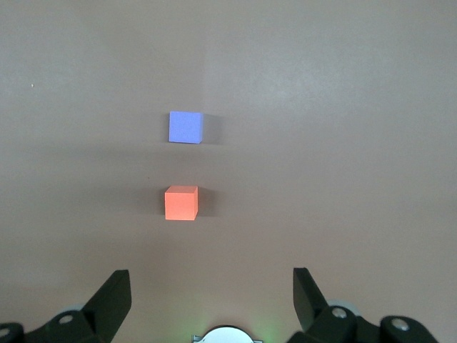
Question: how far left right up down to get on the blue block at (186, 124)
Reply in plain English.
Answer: That's 71mm left and 109mm up.

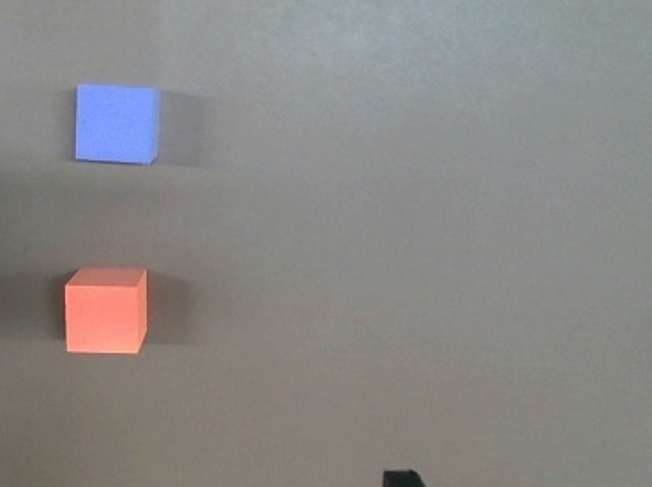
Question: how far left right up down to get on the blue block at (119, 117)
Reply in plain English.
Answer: That's 71mm left and 109mm up.

